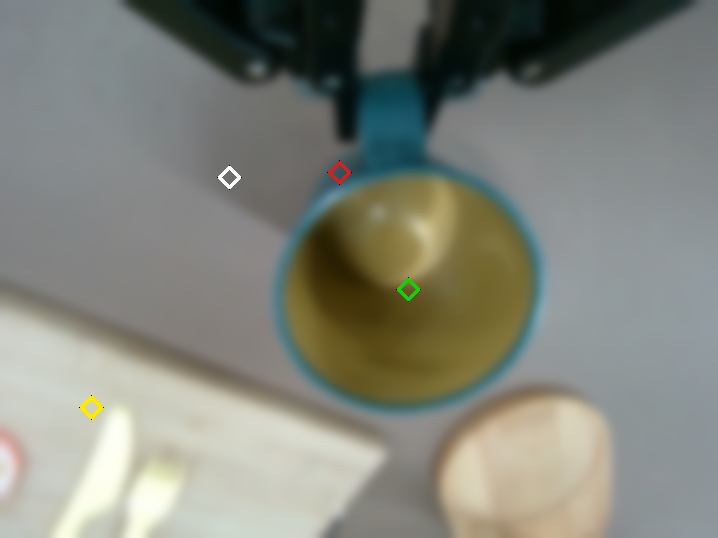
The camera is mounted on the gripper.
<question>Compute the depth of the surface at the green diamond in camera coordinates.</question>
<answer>0.194 metres</answer>
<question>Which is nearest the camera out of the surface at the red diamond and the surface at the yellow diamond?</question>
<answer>The surface at the red diamond</answer>
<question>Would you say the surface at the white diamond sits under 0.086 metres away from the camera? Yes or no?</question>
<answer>No</answer>
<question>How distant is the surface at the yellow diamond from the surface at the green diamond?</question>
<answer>0.181 metres</answer>
